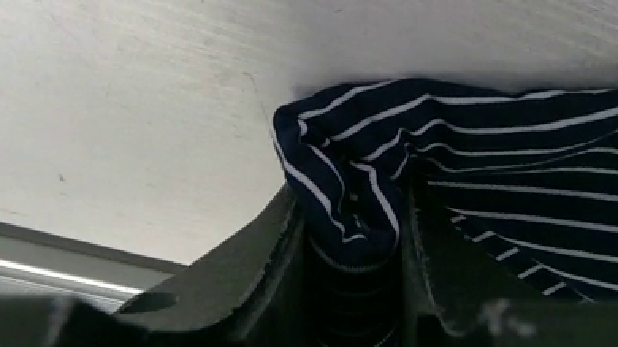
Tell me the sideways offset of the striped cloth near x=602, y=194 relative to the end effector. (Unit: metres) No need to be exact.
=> 0.05 metres to the right
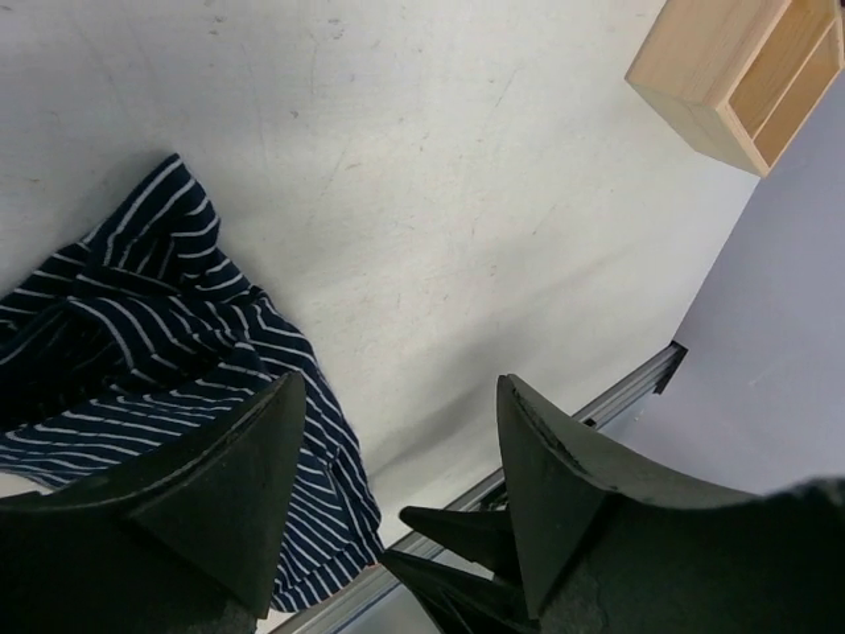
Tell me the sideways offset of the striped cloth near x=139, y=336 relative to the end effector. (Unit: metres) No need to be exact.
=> 0.08 metres to the left
